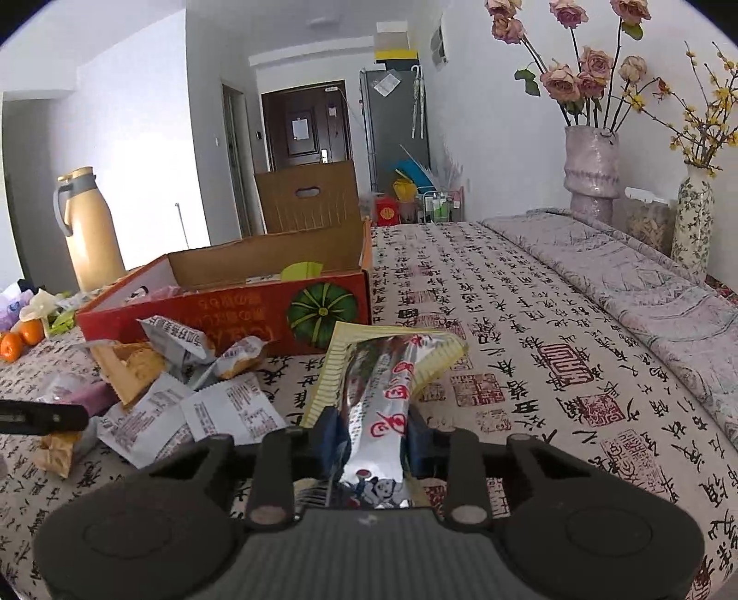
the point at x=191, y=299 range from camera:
264 mm
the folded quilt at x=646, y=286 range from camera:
345 mm
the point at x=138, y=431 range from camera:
186 mm
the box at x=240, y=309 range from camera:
271 mm
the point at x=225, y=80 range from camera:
2713 mm
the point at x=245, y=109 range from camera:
3350 mm
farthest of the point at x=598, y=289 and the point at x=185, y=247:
The point at x=185, y=247
